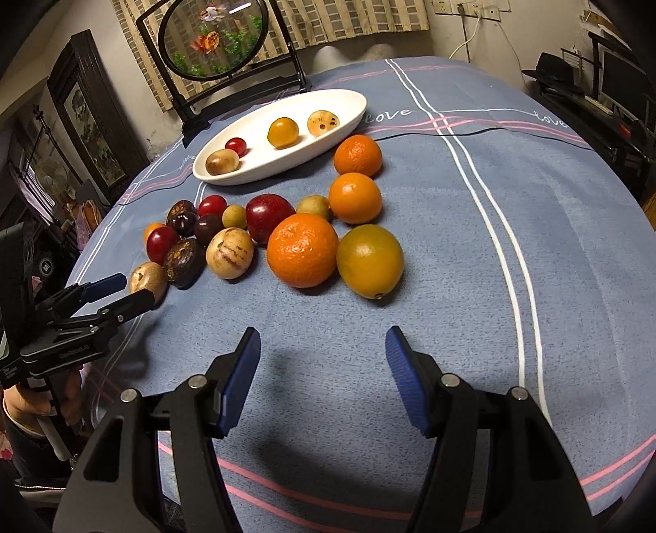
(1) Need to know if the yellow-green citrus near 370,260 is further from the camera than the plate near 352,102. (yes/no)
Solution: No.
(2) Can you tell how far point 291,170 is from the camera in m? Just the number.
Solution: 0.257
(3) Need the closer of point 326,328 and point 455,189 to the camera.
Solution: point 326,328
(4) Looking at this photo, what's the depth of point 449,194 in m? Just the number.
Solution: 0.176
(5) Of point 459,219 and point 409,65, which sits deeper in the scene?
Solution: point 409,65
(6) Depth to point 209,320, please. Answer in m. Just the number.
Solution: 0.167
